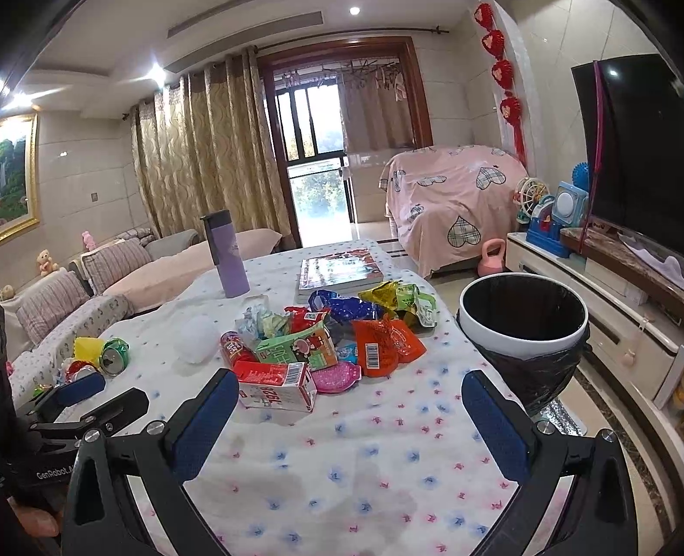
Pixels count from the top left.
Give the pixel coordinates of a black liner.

<523, 321>

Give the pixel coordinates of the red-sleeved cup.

not in the image

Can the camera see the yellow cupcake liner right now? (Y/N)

N

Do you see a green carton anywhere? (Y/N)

Y

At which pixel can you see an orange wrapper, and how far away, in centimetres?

<385, 347>, 28.2 cm

